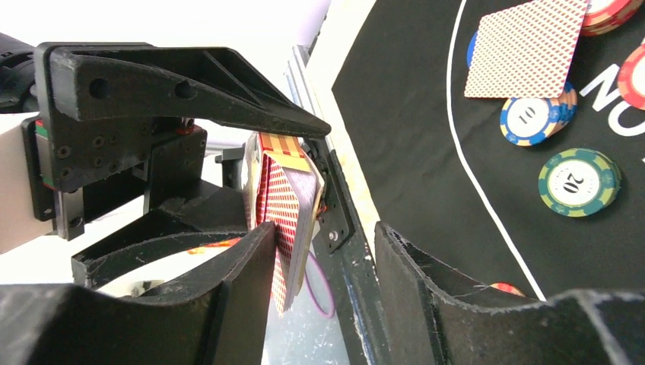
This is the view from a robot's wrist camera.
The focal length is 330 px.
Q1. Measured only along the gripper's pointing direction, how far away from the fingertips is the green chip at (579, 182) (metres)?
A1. ~0.050 meters

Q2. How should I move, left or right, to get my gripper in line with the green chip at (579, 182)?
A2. Right

